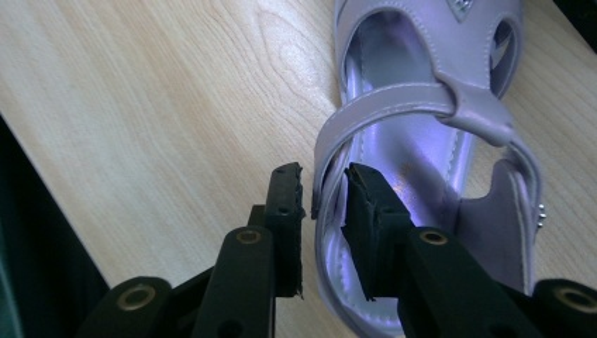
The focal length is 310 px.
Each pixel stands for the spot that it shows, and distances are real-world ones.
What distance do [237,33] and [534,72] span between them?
138 millimetres

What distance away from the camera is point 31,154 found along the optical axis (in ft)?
0.47

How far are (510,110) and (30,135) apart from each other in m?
0.23

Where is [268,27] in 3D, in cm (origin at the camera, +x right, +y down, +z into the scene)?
(-1.4, -6.7, 14.4)

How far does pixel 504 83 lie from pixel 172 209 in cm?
16.2

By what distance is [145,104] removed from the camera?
144 millimetres

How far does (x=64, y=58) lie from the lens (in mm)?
146

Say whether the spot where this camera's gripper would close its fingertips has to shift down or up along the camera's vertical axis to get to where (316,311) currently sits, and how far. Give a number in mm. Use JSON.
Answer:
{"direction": "down", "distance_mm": 55}

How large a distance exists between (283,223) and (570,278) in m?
0.14

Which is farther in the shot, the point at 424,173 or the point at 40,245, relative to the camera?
the point at 40,245

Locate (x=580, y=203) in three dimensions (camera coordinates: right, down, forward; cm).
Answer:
(12.5, 1.5, 13.4)

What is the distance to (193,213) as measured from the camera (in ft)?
0.46

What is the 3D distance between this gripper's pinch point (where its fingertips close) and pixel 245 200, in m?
0.04

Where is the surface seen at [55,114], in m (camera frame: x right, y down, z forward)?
(-0.116, -0.026, 0.145)

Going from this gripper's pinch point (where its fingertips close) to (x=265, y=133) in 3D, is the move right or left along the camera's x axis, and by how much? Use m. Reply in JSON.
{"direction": "left", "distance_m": 0.024}

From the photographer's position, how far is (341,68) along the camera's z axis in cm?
12.6

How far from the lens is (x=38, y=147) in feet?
0.47

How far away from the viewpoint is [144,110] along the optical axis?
143mm

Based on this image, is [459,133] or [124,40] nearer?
[459,133]

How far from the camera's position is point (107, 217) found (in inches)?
5.56

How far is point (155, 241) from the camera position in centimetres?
14.0

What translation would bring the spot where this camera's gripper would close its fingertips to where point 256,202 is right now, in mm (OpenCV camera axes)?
(-27, 6, 27)

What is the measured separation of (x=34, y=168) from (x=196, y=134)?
0.273 feet

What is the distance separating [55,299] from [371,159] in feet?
0.54

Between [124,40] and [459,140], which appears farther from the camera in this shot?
[124,40]
